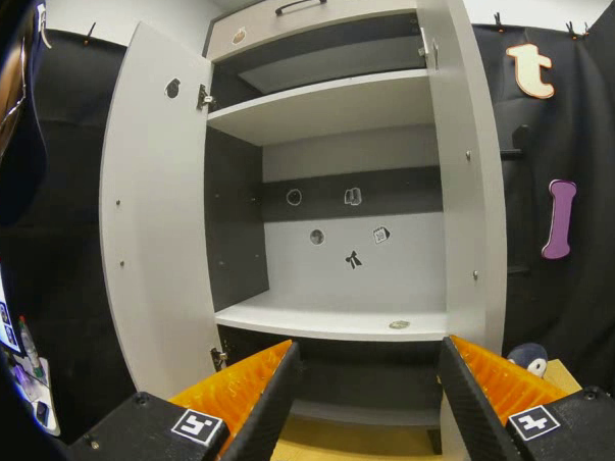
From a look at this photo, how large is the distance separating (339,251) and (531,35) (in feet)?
3.991

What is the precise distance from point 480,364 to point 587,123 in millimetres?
1163

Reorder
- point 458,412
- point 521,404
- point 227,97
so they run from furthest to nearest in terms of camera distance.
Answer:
point 227,97 > point 458,412 > point 521,404

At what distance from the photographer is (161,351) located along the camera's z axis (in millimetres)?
445

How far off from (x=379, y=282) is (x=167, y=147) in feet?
1.901

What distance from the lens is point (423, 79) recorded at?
405 mm

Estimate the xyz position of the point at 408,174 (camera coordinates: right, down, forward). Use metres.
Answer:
(0.229, -0.147, 0.677)

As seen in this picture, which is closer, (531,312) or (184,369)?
(184,369)

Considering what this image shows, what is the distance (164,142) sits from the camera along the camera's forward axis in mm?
495

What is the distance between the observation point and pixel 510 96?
775 millimetres

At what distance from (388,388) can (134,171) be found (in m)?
0.692

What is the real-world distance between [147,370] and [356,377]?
0.475m

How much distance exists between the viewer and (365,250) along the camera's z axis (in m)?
0.732

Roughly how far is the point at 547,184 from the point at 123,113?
3.760 ft

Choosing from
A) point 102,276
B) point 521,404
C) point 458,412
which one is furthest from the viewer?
point 102,276

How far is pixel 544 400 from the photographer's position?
0.065m

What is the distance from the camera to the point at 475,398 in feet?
0.267

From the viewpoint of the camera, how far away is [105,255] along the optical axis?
37.4cm

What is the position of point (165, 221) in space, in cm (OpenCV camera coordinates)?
(-25.5, -1.9, 50.3)

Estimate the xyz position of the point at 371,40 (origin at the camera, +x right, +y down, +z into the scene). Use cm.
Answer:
(10.9, -45.0, 50.7)

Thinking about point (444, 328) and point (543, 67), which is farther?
point (543, 67)

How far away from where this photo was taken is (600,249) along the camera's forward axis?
0.690 metres

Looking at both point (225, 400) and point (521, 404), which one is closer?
point (521, 404)
